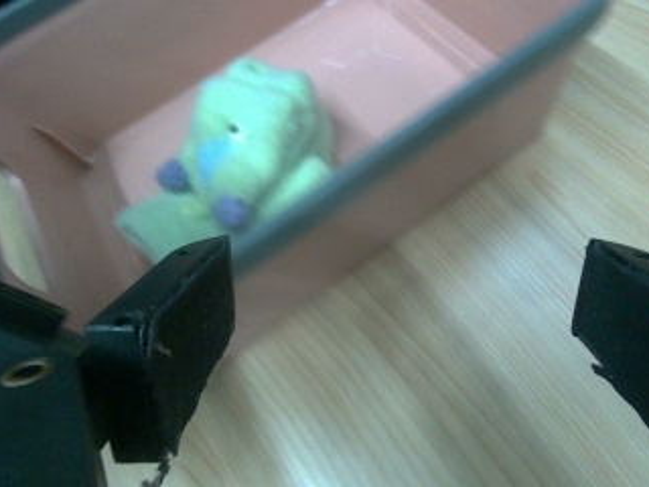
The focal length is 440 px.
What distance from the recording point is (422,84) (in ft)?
0.853

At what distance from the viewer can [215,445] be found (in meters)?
0.204

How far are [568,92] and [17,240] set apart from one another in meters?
0.338

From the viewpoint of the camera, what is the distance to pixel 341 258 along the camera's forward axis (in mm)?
205

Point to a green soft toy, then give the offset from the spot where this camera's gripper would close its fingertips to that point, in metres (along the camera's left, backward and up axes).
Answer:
[236, 153], offset (0.059, -0.100, 0.049)

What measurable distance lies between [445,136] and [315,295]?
103 mm

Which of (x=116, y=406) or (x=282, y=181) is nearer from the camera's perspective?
(x=116, y=406)

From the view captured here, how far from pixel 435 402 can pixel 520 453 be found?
3.9 centimetres

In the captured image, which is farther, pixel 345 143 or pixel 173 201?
pixel 345 143

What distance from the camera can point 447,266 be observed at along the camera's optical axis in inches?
8.35

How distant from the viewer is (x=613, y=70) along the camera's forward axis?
0.235 m

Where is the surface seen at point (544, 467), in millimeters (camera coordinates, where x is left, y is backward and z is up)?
(-88, -169, -90)

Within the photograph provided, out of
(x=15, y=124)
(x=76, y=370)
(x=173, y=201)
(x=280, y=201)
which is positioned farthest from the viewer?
(x=15, y=124)

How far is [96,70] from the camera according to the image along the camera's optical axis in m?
0.264

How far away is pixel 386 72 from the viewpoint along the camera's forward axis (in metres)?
0.270

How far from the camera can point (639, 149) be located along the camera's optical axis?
213 mm

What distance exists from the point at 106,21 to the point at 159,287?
0.238 metres

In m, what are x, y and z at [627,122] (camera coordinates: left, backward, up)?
(-0.161, -0.220, 0.064)
